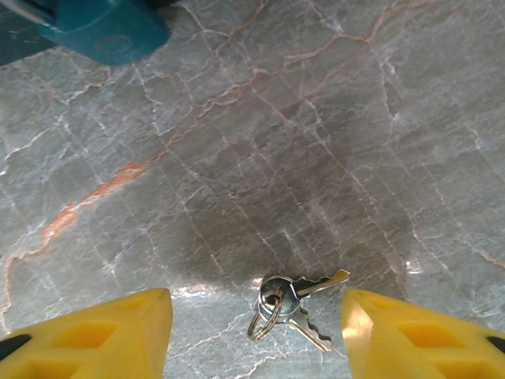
Suppose a fan blew on the padlock from the side that faces the centre of the picture. Which way would it get pushed, left or right? -> left
Measuring distance in pixels from the image's bottom edge, which of the key near (304, 287) or the padlock is closer? -> the key
A curtain drawn sideways across the camera's view hides the key near (304, 287) sooner than the padlock. Was it drawn from the left or right? -> right
